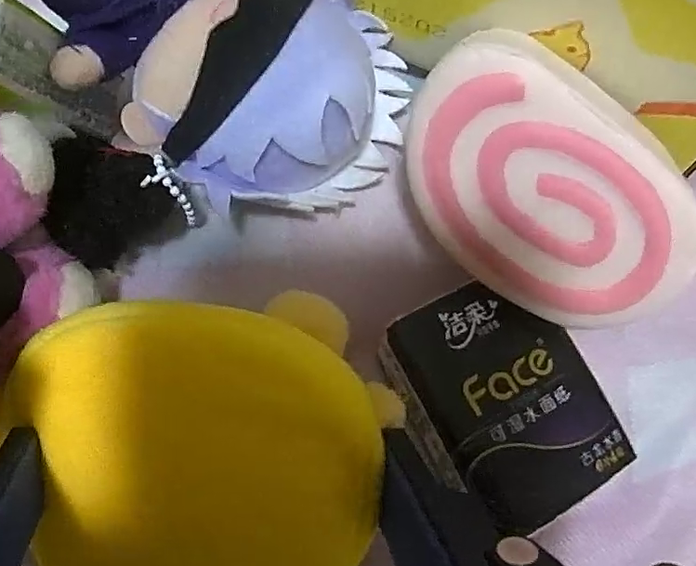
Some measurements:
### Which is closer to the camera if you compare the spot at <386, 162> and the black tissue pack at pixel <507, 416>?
The black tissue pack at pixel <507, 416> is the nearer one.

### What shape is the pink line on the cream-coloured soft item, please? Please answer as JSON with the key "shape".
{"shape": "spiral"}

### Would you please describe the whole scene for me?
Several soft toys and a black pack labelled "Face" lie on a pale pink cloth. There is a fuzzy yellow item held between the gripper's dark jaws, a cream item with a pink swirl, and a doll with pale lavender hair and a black band over its face. Pink and black fluffy items are at the left, and a yellowish printed item is at the top right.

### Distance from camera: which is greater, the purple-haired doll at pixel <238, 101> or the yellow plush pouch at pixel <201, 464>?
Looks like the purple-haired doll.

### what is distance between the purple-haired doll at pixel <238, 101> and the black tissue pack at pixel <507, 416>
99 mm

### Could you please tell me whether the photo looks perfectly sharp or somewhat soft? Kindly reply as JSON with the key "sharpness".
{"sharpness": "somewhat soft"}

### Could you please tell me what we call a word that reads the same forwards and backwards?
A palindrome.

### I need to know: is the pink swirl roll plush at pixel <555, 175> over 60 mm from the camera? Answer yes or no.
yes

